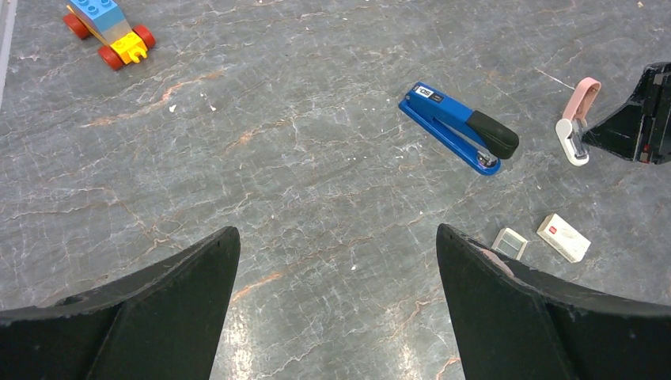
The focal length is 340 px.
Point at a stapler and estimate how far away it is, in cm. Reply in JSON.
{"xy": [469, 132], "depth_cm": 40.7}
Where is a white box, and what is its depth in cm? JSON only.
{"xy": [555, 231], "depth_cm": 40.7}
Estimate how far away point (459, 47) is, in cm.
50.5
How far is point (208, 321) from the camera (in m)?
0.11
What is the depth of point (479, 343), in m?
0.10
